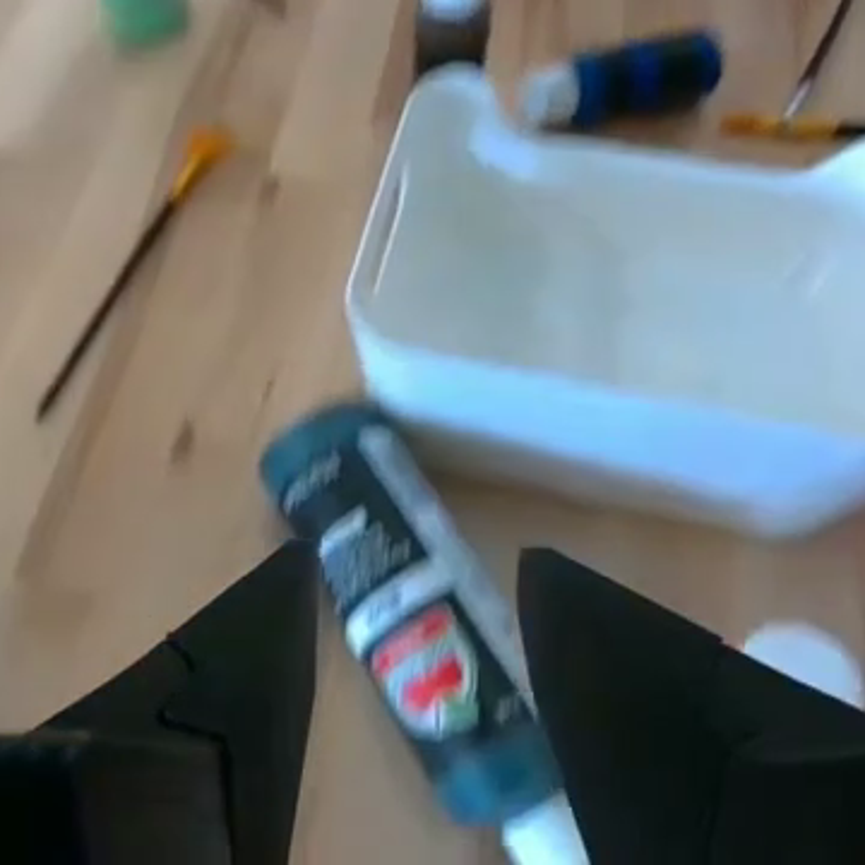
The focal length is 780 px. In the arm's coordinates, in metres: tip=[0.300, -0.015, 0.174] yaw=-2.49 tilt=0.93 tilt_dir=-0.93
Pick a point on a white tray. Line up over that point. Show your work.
White tray: pixel (625, 303)
Going straight down, the gripper lands at: (374, 786)
Error right in the image ≈ 0.111 m
Error up in the image ≈ 0.191 m
Image right, in the arm's axes = (cos(yaw), sin(yaw)) = (cos(-2.49), sin(-2.49)) = (-0.795, -0.606)
Image up, in the arm's axes = (-sin(yaw), cos(yaw)) = (0.606, -0.795)
Move = error right × image right + error up × image up = 0.111 × (-0.795, -0.606) + 0.191 × (0.606, -0.795) = (0.028, -0.219) m
Target = tip + move = (0.300, -0.015) + (0.028, -0.219) = (0.328, -0.234) m
Distance to move = √(0.028² + (-0.219)²) = 0.221 m
Already lined up (within 0.02 m)? 0.221 ≥ 0.02, so no
